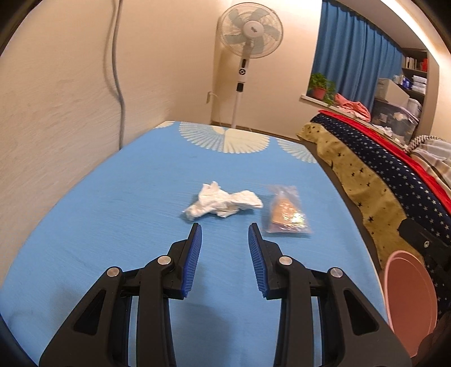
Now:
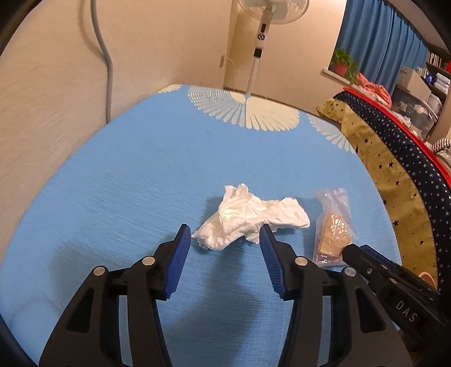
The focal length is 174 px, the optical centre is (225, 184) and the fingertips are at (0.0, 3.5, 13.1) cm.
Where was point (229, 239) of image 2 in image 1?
[205, 210]
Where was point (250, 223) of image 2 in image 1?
[218, 201]
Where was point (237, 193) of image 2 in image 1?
[210, 187]
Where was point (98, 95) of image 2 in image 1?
[114, 127]
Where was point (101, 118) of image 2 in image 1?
[115, 145]
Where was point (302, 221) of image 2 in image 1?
[255, 202]
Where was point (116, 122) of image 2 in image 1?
[127, 149]
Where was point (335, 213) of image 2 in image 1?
[285, 199]
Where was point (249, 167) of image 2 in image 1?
[224, 178]
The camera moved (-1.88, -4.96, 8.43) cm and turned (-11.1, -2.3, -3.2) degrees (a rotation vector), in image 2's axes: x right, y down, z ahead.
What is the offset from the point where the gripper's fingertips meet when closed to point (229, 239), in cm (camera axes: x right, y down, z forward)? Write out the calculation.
In image 1: (205, 210)
Lens distortion: small
Without the rotation = (205, 210) rotated by (11.1, 2.3, 3.2) degrees = (212, 175)
Disparity in y = 175 − 239 = -64 px
Pixels from centre = 175 − 184 = -9 px
Depth = (focal length × move down − pixels from centre × move ahead) / disparity = (174 × (-4.96) − (-9) × 8.43) / (-64) = (-863.04 − (-75.87)) / (-64) = -787.17 / (-64) = 12.3 cm
Right of the camera = (x − centre x) × depth / focal length = (229 − 225) × 12.3 / 174 = 0.3 cm
Down from the camera = (y − centre y) × depth / focal length = (239 − 184) × 12.3 / 174 = 3.9 cm
Offset = (right, down, depth) − fingertips = (0.3, 3.9, 12.3) − (0.0, 3.5, 13.1) = (0.3, 0.4, -0.8) cm
Between the fingers? yes
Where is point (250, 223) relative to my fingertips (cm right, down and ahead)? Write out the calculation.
In image 1: (218, 201)
Lens distortion: small
Without the rotation = (218, 201) rotated by (11.1, 2.3, 3.2) degrees = (225, 167)
Disparity in y = 167 − 223 = -56 px
Pixels from centre = 167 − 184 = -17 px
Depth = (focal length × move down − pixels from centre × move ahead) / disparity = (174 × (-4.96) − (-17) × 8.43) / (-56) = (-863.04 − (-143.31)) / (-56) = -719.73 / (-56) = 12.9 cm
Right of the camera = (x − centre x) × depth / focal length = (250 − 225) × 12.9 / 174 = 1.9 cm
Down from the camera = (y − centre y) × depth / focal length = (223 − 184) × 12.9 / 174 = 2.9 cm
Offset = (right, down, depth) − fingertips = (1.9, 2.9, 12.9) − (0.0, 3.5, 13.1) = (1.9, -0.6, -0.2) cm
Between the fingers? yes
